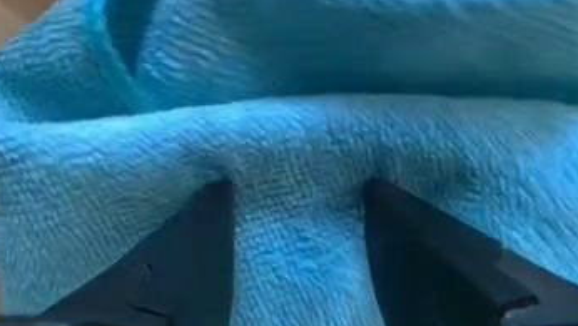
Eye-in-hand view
Q: Based on the wrist camera image, which vertical direction must the end effector shift to point directly at the towel at pixel x=430, y=15? Tell me briefly.
In the picture, up.
side-to-side offset of the towel at pixel x=430, y=15 from fingertips
Answer in meters. Tell me briefly.
0.019 m to the right, more or less.
